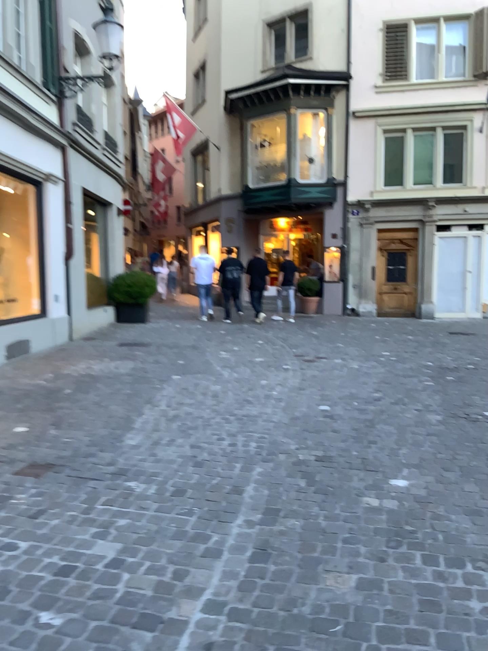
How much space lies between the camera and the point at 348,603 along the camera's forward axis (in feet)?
6.56

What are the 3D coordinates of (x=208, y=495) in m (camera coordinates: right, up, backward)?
(-0.19, -0.96, -2.92)

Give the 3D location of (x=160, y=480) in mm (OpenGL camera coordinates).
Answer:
(-475, -931, -3109)

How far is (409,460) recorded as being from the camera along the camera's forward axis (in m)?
3.38

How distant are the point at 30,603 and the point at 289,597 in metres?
0.96

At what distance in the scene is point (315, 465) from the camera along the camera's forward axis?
3.34 m

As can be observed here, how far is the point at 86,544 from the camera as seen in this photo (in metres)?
2.41

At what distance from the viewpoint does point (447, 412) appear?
14.6 feet

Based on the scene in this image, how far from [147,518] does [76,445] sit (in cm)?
121

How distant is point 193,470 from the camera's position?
3270 mm

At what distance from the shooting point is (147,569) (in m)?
2.22

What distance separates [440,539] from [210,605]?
108cm

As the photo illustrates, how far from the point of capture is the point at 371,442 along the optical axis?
374cm

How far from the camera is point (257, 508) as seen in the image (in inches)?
109

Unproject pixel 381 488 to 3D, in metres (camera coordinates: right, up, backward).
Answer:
(0.76, -0.93, -2.97)
